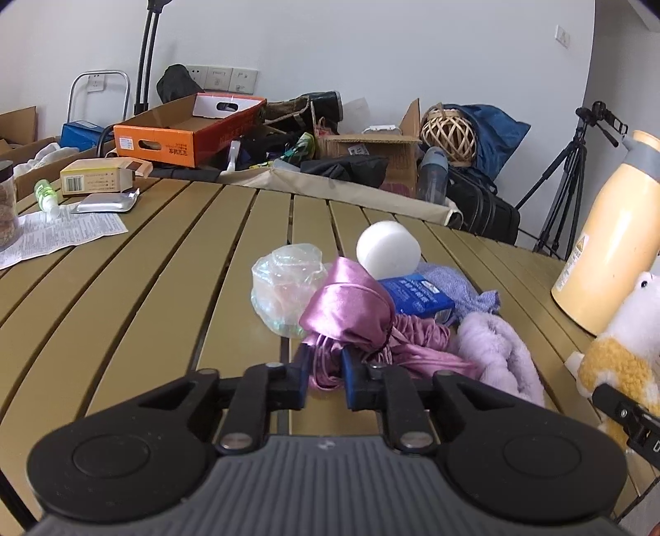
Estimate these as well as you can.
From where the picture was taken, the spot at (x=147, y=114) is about 57 centimetres away.
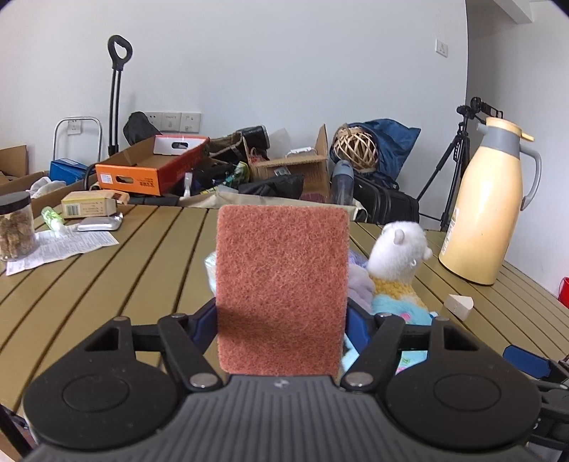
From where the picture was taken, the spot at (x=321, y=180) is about 79 centimetres away.
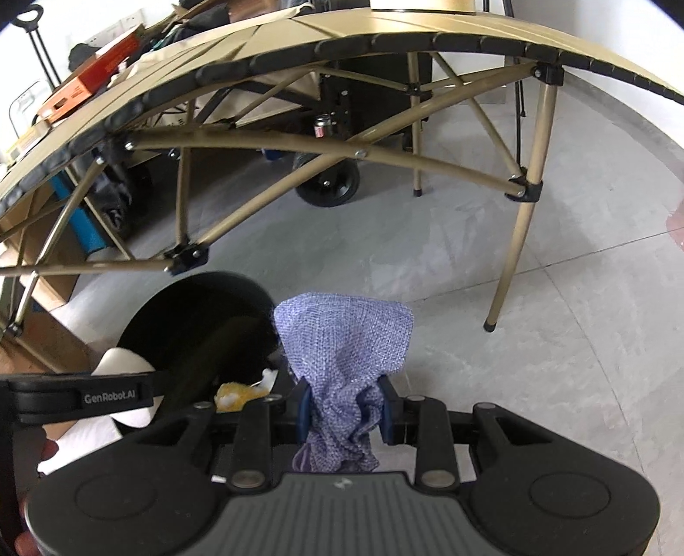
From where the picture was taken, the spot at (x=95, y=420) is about 53 centimetres away.
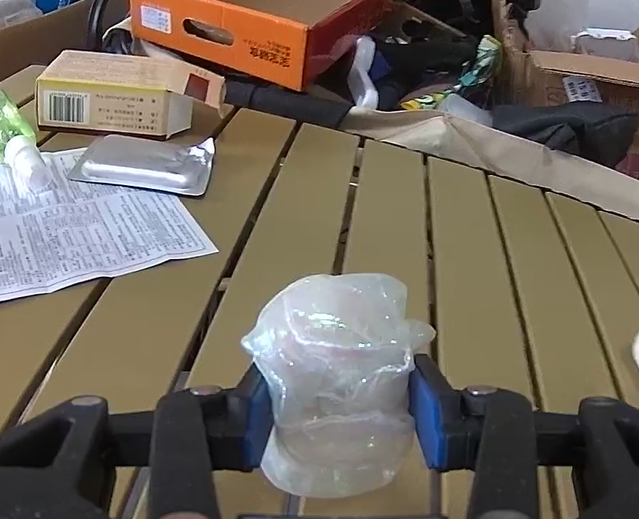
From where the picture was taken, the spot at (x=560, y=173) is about 53 centimetres away.
